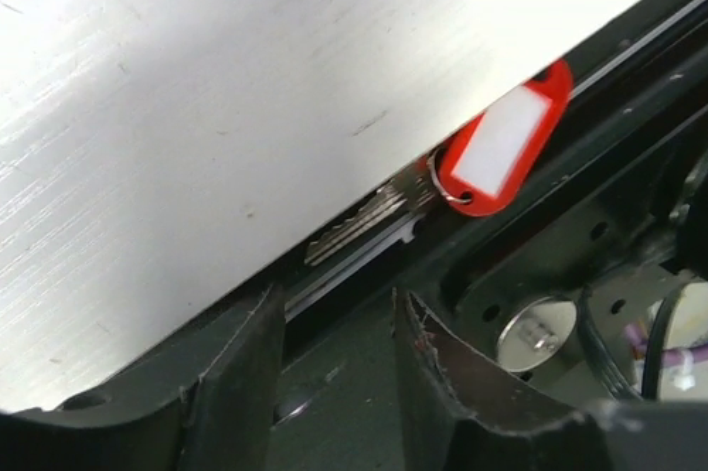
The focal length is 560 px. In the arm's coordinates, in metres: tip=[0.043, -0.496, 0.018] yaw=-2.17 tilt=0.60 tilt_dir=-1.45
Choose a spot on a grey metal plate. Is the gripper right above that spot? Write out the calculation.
Grey metal plate: pixel (162, 79)
Spot straight below the gripper: (330, 289)
Gap right in the image: about -0.036 m
Gap up in the image: about 0.064 m
Image right, in the arm's axes = (cos(yaw), sin(yaw)) = (cos(-2.17), sin(-2.17)) = (-0.564, -0.826)
Image up, in the arm's axes = (-sin(yaw), cos(yaw)) = (0.826, -0.564)
Move = gap right * image right + gap up * image up = -0.036 * (-0.564, -0.826) + 0.064 * (0.826, -0.564) = (0.073, -0.006) m
New position = tip + move = (0.043, -0.496) + (0.073, -0.006) = (0.116, -0.502) m
Distance to move = sqrt(0.073^2 + (-0.006)^2) = 0.073 m
Lined up (within 0.02 m)? 0.073 >= 0.02, so no
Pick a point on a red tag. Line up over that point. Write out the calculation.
Red tag: pixel (489, 160)
Spot straight below the gripper: (330, 289)
Gap right in the image: about 0.045 m
Gap up in the image: about 0.032 m
Image right, in the arm's axes = (cos(yaw), sin(yaw)) = (cos(-2.17), sin(-2.17)) = (-0.564, -0.826)
Image up, in the arm's axes = (-sin(yaw), cos(yaw)) = (0.826, -0.564)
Move = gap right * image right + gap up * image up = 0.045 * (-0.564, -0.826) + 0.032 * (0.826, -0.564) = (0.001, -0.055) m
New position = tip + move = (0.043, -0.496) + (0.001, -0.055) = (0.044, -0.551) m
Distance to move = sqrt(0.001^2 + (-0.055)^2) = 0.055 m
Lined up to begin with (within 0.02 m)? 0.055 >= 0.02, so no
